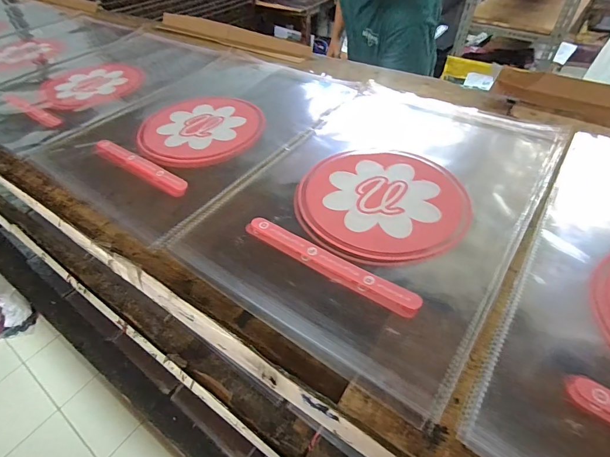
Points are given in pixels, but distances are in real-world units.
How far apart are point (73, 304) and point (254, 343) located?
1.183 meters

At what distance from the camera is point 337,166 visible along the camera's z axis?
40.1 cm

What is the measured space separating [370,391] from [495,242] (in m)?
0.172

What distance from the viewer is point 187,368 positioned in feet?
1.898

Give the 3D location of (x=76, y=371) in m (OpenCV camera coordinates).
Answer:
(-1.135, 0.709, 1.705)

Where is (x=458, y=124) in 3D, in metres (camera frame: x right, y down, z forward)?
(0.187, -0.127, 0.452)

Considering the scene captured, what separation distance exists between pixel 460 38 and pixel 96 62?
2297mm

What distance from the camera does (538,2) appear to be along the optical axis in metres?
2.258

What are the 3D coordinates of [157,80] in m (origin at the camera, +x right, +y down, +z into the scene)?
(-0.248, -0.249, 0.586)

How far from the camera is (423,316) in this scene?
0.270 m

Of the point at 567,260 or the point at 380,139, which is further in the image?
the point at 380,139

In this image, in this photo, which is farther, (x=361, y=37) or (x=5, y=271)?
(x=5, y=271)

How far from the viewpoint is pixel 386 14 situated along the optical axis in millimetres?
1132

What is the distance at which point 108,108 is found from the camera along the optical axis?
0.515m

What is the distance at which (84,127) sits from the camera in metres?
0.467

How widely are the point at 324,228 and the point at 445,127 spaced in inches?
8.96

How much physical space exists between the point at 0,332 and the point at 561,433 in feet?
7.221

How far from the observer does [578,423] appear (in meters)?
0.219

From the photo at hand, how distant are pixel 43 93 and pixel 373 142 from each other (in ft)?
1.746

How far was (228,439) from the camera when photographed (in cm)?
86.6

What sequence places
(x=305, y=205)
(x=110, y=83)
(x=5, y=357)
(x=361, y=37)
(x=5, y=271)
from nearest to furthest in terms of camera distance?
1. (x=305, y=205)
2. (x=110, y=83)
3. (x=361, y=37)
4. (x=5, y=271)
5. (x=5, y=357)

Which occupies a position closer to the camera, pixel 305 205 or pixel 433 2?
pixel 305 205

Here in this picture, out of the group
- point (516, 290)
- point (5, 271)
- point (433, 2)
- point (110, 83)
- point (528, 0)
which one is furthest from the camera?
point (528, 0)
